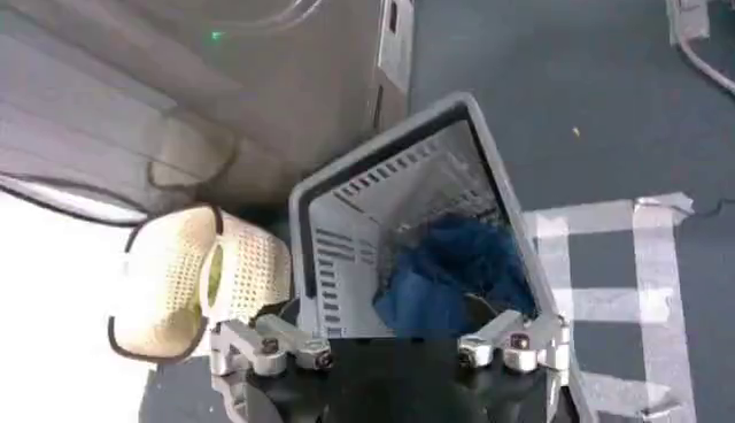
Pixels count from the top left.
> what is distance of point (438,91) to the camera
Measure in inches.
20.7 inches
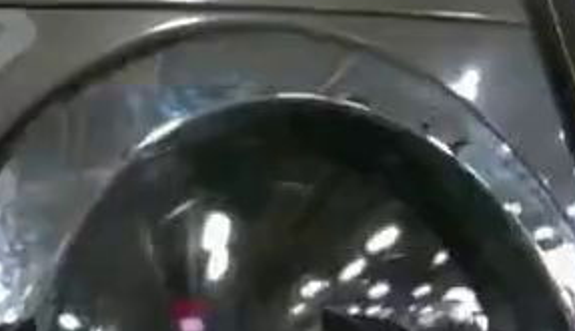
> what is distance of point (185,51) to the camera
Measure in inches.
20.0 inches
